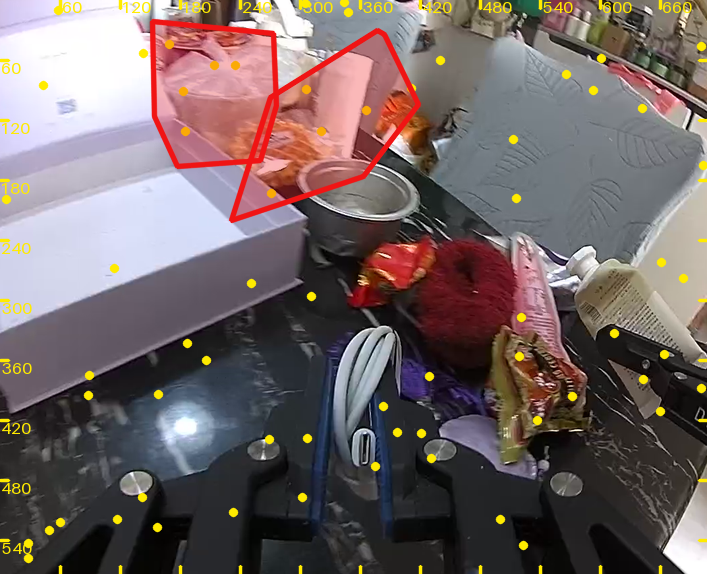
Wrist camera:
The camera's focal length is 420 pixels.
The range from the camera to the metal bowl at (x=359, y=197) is 14.7in.
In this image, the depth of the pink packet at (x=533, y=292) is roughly 11.4in.
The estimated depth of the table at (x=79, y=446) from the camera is 6.8in.
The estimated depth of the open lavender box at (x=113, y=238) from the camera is 11.7in.
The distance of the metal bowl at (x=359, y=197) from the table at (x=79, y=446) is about 11.9in.
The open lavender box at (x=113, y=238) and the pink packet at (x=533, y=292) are 13.1in apart.
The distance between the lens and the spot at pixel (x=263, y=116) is 15.7in.
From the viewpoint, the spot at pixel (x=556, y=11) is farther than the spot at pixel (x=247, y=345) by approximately 42.0in.
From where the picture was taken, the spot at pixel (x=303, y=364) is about 9.9in away.
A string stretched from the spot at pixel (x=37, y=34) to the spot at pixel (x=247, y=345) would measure 17.3in.
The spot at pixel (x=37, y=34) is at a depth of 11.9in.
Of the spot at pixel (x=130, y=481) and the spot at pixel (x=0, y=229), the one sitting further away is the spot at pixel (x=0, y=229).
